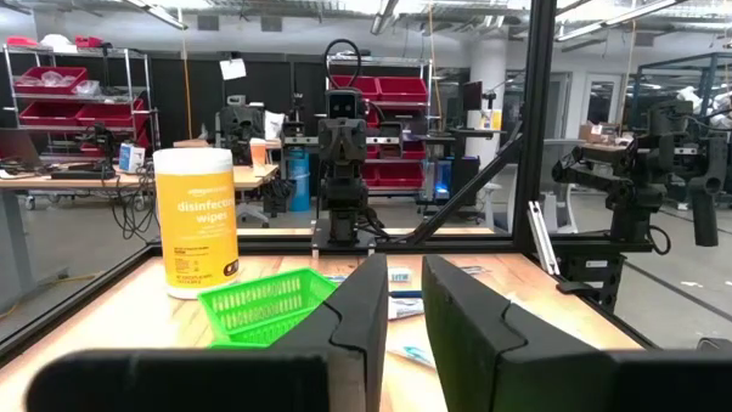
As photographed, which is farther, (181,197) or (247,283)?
(181,197)

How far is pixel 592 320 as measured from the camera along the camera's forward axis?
525mm

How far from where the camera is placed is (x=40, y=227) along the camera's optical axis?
364.6cm

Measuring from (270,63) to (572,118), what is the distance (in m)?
3.671

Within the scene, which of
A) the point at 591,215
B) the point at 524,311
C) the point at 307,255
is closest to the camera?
the point at 524,311

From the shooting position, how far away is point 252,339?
0.381 meters

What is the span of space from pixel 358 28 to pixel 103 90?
116.13 inches

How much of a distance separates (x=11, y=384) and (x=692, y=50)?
20.699 feet

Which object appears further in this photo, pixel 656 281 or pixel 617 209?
pixel 656 281

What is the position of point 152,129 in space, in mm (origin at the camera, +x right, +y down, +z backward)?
(-2405, -864, -4441)

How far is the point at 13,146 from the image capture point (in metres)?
2.242

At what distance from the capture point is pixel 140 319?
0.518 m

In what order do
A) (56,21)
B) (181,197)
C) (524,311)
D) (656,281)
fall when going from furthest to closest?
1. (56,21)
2. (656,281)
3. (181,197)
4. (524,311)

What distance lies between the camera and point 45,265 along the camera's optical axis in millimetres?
2785

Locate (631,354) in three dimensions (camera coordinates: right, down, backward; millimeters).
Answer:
(24, 13, -35)

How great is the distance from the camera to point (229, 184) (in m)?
0.578

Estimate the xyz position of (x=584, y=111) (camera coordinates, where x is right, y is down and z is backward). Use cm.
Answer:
(267.6, -116.3, -476.6)

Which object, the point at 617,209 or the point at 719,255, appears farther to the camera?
the point at 719,255

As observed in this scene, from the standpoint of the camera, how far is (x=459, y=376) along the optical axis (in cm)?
7.6

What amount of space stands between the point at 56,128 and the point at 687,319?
566.1cm

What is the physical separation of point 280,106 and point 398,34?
66.46 inches

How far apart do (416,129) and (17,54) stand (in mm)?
4332

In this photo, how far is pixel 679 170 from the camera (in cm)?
71.8
